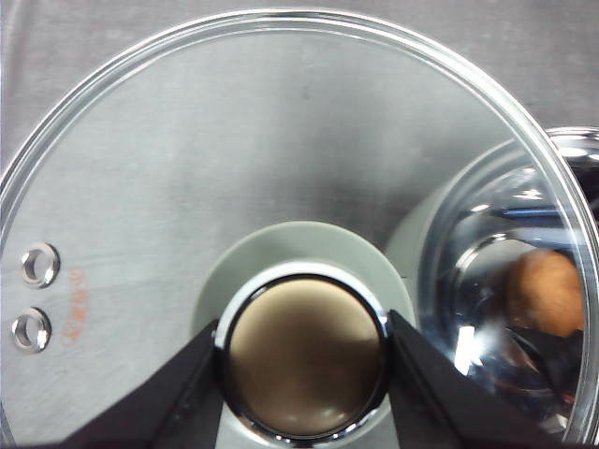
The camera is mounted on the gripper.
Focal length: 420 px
Q1. Give me the depth of the point at (5, 91). In cm, please.
A1. 45.9 centimeters.

Q2. The point at (213, 332) or the point at (91, 289), farther from camera?
A2. The point at (91, 289).

Q3. What's the camera's distance to the point at (382, 108)? In cm, please.
A3. 45.5 centimeters.

